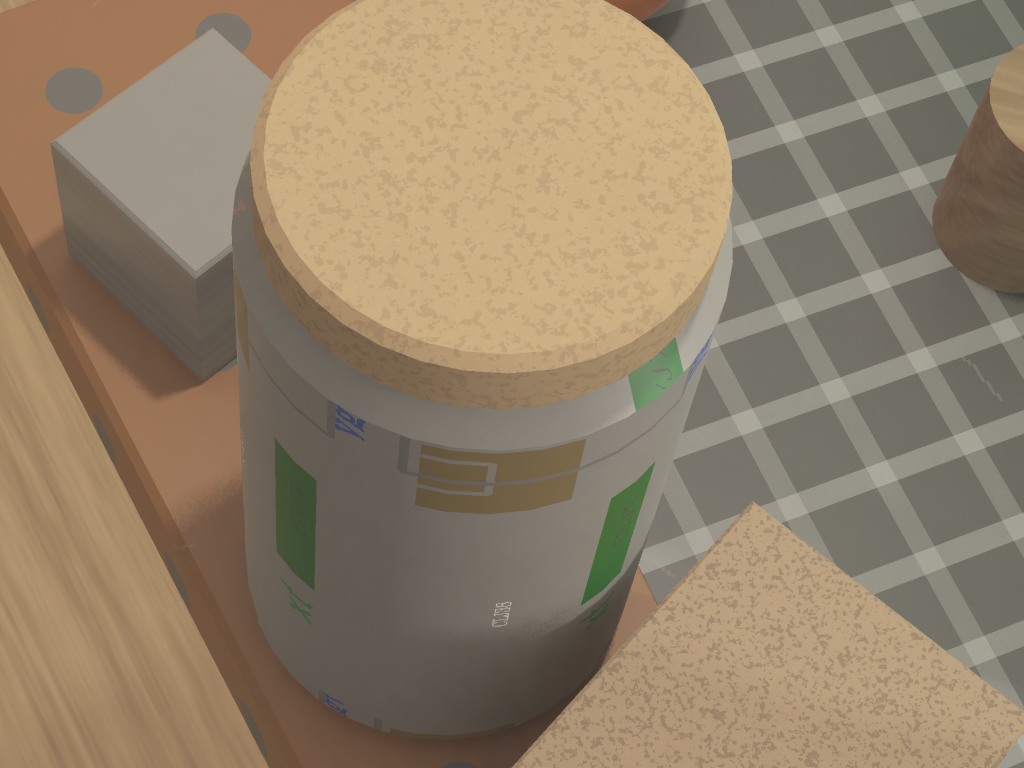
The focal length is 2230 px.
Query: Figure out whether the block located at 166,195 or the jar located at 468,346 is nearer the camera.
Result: the jar
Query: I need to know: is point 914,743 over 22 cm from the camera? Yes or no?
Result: yes
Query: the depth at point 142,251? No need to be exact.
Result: 46 cm
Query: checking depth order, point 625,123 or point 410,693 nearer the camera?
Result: point 625,123
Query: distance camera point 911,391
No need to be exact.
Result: 50 cm
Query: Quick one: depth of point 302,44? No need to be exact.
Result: 34 cm
